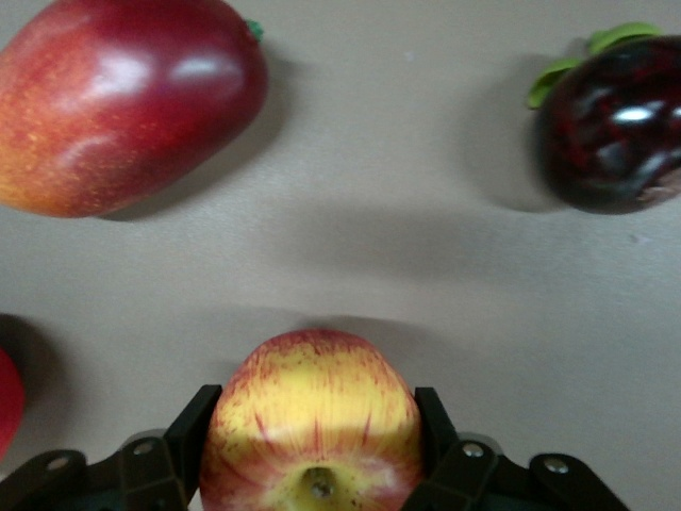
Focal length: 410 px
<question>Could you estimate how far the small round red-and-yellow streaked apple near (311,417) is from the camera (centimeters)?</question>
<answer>11.2 cm</answer>
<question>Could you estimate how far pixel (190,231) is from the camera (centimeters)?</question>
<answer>18.5 cm</answer>
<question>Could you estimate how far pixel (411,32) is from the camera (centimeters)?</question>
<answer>17.3 cm</answer>
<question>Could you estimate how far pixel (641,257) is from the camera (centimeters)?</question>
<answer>18.0 cm</answer>
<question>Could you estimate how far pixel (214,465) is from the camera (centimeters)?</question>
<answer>11.5 cm</answer>
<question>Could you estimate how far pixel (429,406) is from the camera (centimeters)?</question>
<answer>13.8 cm</answer>
